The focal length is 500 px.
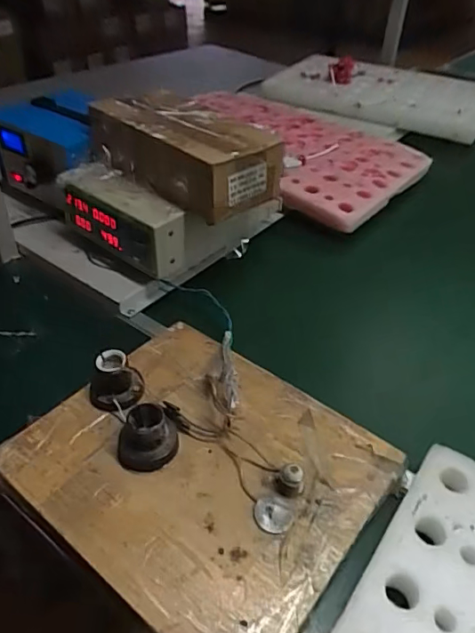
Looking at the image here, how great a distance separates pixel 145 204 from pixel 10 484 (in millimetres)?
385

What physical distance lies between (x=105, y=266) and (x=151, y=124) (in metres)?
0.213

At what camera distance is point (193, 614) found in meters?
0.402

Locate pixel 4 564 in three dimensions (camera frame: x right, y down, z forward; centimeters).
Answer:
(-48.5, 51.6, 104.3)

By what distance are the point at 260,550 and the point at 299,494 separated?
0.065 m

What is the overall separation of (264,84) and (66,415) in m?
1.190

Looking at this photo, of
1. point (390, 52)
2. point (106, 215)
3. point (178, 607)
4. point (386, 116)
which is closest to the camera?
point (178, 607)

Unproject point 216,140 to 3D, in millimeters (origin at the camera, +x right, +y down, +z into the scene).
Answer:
(-28, -235, 666)

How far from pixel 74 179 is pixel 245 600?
1.918 feet

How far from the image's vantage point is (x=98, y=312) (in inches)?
27.28

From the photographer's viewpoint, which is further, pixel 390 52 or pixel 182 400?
pixel 390 52

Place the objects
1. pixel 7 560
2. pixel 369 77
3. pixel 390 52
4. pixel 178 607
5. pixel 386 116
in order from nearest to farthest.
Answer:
pixel 178 607 < pixel 7 560 < pixel 386 116 < pixel 369 77 < pixel 390 52

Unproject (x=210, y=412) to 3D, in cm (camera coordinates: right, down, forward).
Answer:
(-3.0, 10.6, 55.7)

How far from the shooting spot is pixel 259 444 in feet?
1.707

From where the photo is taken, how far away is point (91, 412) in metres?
0.557

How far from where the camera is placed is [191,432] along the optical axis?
20.97 inches

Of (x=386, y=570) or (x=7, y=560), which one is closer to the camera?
(x=386, y=570)

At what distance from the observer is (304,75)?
1450 mm

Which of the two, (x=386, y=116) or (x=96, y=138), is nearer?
(x=96, y=138)

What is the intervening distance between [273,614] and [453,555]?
0.161 metres

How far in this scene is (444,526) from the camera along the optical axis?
0.443 metres

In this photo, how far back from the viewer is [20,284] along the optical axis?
75.2 centimetres

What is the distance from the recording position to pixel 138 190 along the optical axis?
70.4 cm
